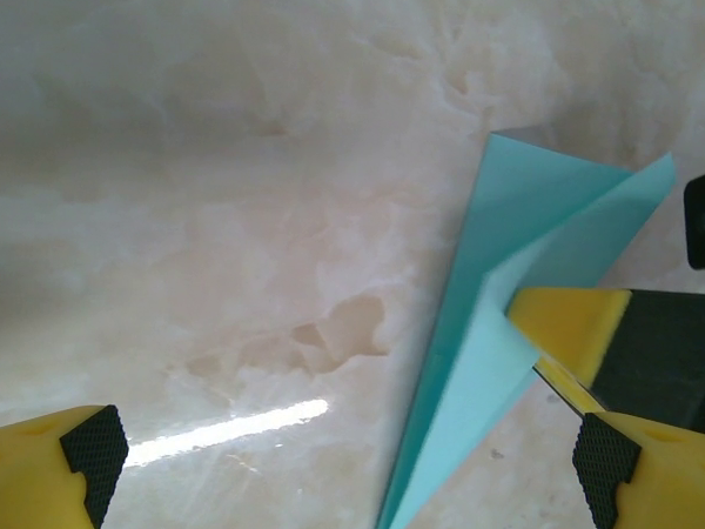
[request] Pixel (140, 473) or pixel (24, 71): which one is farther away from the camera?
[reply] pixel (140, 473)
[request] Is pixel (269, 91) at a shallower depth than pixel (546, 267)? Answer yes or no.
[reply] yes
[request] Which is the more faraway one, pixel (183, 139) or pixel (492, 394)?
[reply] pixel (492, 394)
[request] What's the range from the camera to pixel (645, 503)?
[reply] 0.075 meters
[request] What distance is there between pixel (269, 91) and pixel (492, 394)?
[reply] 0.159 meters
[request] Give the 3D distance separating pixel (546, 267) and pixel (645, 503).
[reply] 0.139 meters
